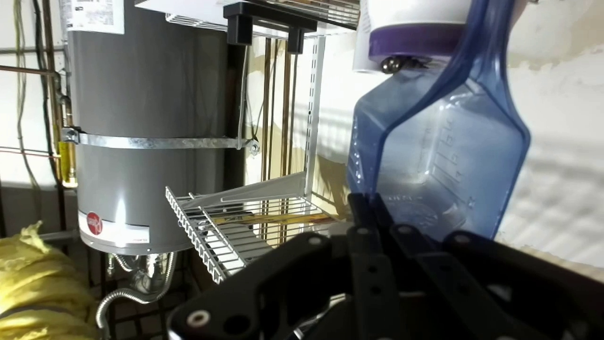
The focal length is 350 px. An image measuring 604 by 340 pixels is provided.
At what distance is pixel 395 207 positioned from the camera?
7.06 inches

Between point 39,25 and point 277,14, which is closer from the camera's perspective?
point 277,14

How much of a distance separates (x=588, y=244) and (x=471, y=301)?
1.347 ft

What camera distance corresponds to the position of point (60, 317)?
1.195m

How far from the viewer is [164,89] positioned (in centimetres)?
102.7

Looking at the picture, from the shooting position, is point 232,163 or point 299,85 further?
point 232,163

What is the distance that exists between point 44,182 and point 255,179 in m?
1.372

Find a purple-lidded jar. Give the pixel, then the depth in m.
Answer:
(415,43), 0.210 m

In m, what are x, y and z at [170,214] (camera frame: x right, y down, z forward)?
(-0.425, 0.132, 1.097)

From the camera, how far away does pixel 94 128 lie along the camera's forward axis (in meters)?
1.017

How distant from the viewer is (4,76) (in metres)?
1.648

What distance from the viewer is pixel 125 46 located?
95.5 centimetres

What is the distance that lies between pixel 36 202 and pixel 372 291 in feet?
7.508

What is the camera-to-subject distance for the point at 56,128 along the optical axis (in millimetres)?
1801

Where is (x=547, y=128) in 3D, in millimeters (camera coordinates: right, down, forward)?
(288, -53, 411)

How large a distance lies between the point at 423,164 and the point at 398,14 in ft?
0.322

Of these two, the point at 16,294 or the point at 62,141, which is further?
the point at 16,294

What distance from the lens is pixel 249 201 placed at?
0.841m
